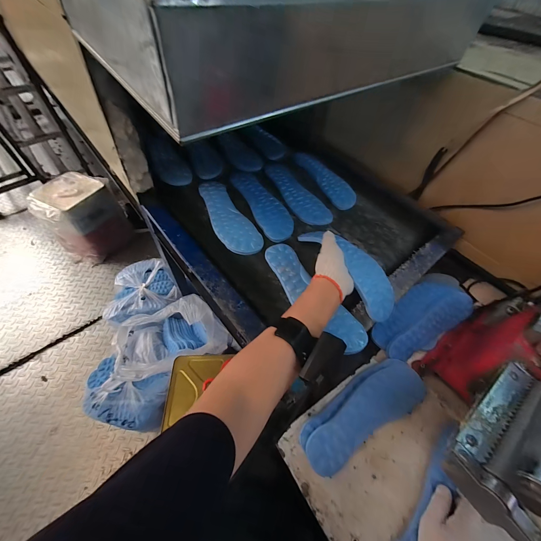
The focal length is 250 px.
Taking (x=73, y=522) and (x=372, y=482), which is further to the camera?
(x=372, y=482)

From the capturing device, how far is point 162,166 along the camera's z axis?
654 millimetres

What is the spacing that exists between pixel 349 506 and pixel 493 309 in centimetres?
48.7

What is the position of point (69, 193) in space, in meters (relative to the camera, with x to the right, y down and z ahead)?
(-0.908, -0.345, 1.110)

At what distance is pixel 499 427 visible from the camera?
0.282m

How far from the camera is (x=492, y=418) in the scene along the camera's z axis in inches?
11.40

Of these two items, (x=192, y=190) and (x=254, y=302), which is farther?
(x=192, y=190)

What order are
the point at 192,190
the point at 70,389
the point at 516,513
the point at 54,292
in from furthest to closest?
the point at 54,292
the point at 70,389
the point at 192,190
the point at 516,513

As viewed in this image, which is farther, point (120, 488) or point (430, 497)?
point (430, 497)

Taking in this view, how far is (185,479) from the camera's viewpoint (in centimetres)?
23.5

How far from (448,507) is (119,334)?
37.50 inches

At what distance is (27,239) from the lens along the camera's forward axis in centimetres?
132.4

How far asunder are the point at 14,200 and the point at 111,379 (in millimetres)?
1387

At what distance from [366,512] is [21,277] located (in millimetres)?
1613

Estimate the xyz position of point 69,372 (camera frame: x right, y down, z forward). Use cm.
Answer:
(-80.5, 40.7, 98.8)

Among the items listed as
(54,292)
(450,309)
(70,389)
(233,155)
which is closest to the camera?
(450,309)

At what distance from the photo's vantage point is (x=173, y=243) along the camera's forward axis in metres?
0.537

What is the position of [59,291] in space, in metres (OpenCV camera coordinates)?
(-1.009, 0.101, 1.178)

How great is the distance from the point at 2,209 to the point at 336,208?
5.994 ft

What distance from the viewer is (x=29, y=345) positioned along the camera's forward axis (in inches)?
40.35

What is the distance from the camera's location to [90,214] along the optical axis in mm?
1133

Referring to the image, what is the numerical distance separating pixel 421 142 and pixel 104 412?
3.774 feet

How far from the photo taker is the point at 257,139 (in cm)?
78.5
